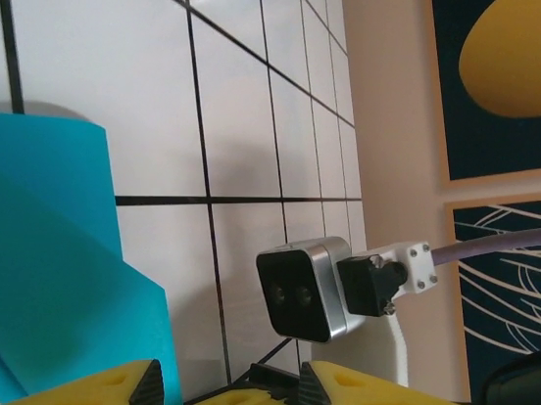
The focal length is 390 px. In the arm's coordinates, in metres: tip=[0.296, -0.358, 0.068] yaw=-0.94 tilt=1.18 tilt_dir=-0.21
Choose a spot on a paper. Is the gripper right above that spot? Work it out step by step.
Paper: at (12, 245)
Spot straight below the gripper: (103, 366)
Offset right in the image ≈ -0.028 m
Offset up in the image ≈ 0.033 m
Image right, in the arm's axes = (cos(yaw), sin(yaw)) = (cos(-0.94), sin(-0.94)) = (0.590, -0.808)
Image up, in the arm's axes = (-sin(yaw), cos(yaw)) = (0.808, 0.590)
Move = offset right × image right + offset up × image up = -0.028 × (0.590, -0.808) + 0.033 × (0.808, 0.590) = (0.010, 0.042) m
Goal = tip + move = (0.296, -0.358) + (0.010, 0.042) = (0.306, -0.316) m
Distance to move = √(0.010² + 0.042²) = 0.043 m
Lined up (within 0.02 m)? 0.043 ≥ 0.02, so no
